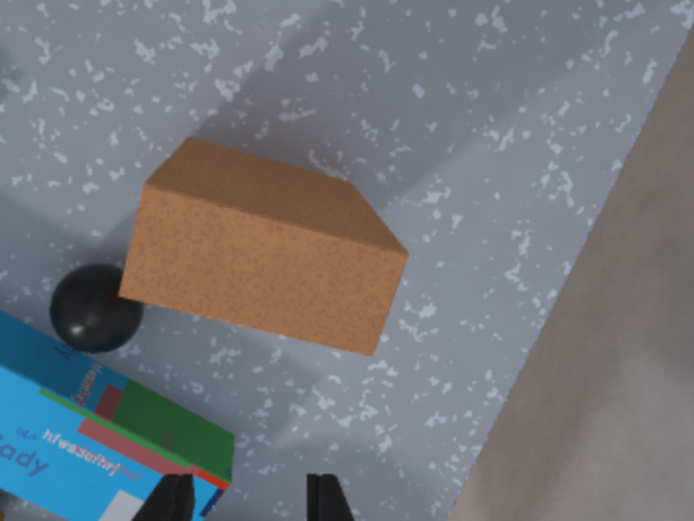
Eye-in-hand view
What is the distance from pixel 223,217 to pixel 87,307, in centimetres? 12.1 centimeters
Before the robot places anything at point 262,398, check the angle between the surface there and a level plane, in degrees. 0 deg
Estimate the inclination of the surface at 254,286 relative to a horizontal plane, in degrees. 0 deg
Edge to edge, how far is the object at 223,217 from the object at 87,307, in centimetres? 3.4 centimeters
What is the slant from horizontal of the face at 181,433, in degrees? 90 deg
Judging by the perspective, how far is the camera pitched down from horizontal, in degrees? 71 deg
